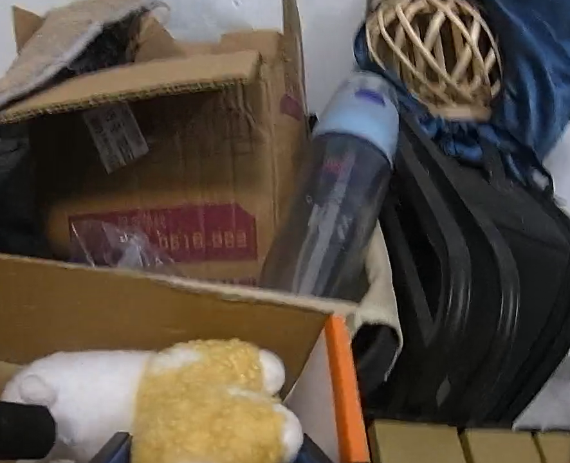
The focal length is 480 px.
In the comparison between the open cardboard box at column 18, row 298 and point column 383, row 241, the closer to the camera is the open cardboard box at column 18, row 298.
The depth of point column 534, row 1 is 518 millimeters.
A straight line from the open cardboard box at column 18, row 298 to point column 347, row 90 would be 305 millimeters long.
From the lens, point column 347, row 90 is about 395 millimeters away.
